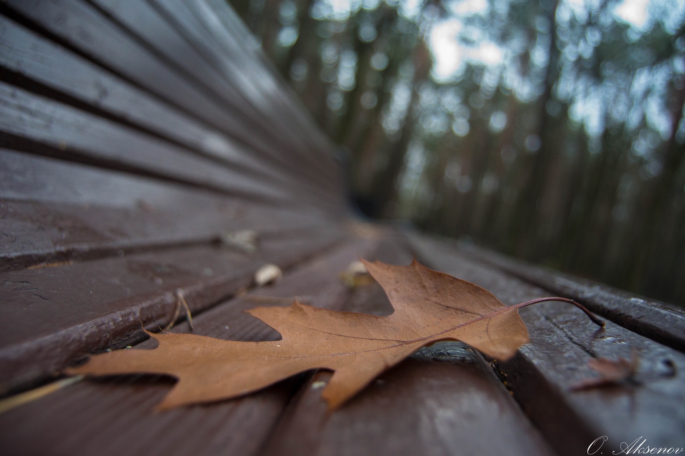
Input: So how far away from us is the leaf stem located at (x=564, y=300) in this picture, in cm?
Output: 12.0 centimetres
Input: Taking 4 centimetres as the threshold, is the point at (x=18, y=367) beyond it from the camera? Return a boolean.
Output: true
Input: Measure how far the point at (x=430, y=292) and the leaf stem located at (x=564, y=300) are from each other. (Unit: cm)
Output: 3.8 centimetres
